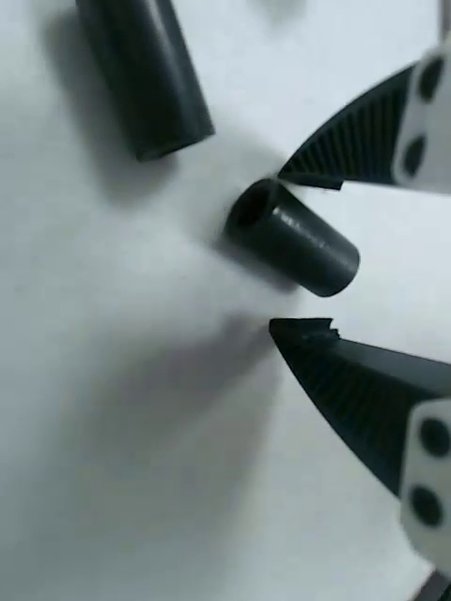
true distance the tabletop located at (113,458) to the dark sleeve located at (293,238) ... 64 mm
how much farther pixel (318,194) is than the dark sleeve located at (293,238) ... 22 mm
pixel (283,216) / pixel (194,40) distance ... 45 mm
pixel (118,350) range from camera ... 91 mm
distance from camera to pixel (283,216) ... 99 mm
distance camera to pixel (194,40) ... 97 mm
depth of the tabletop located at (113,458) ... 92 mm
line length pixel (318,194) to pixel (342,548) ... 113 mm
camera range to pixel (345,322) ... 132 mm
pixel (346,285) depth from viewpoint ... 111 mm
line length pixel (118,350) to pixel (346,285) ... 60 mm
